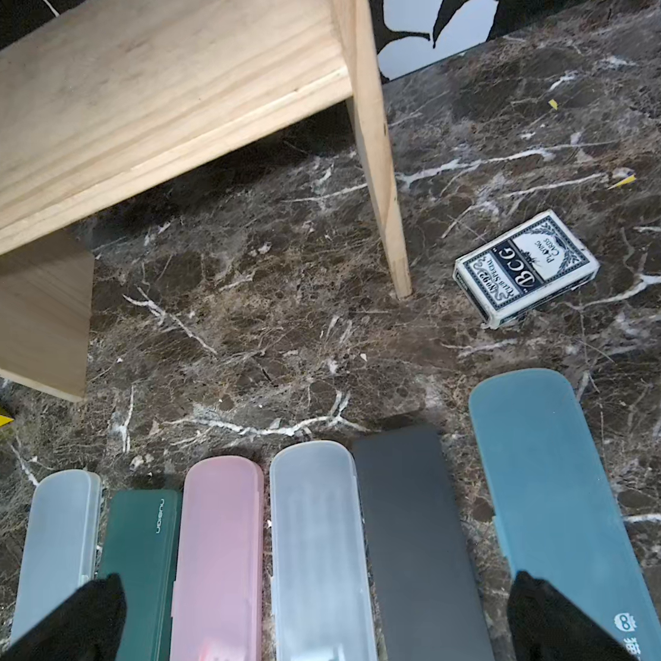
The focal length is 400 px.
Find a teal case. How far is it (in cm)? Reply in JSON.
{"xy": [563, 541], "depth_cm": 27.0}
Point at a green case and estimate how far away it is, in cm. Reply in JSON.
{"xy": [139, 548], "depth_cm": 35.8}
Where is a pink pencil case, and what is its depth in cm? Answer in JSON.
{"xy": [215, 642], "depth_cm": 31.8}
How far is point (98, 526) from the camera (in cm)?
40.5
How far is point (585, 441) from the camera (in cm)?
28.6
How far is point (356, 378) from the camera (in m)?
0.371
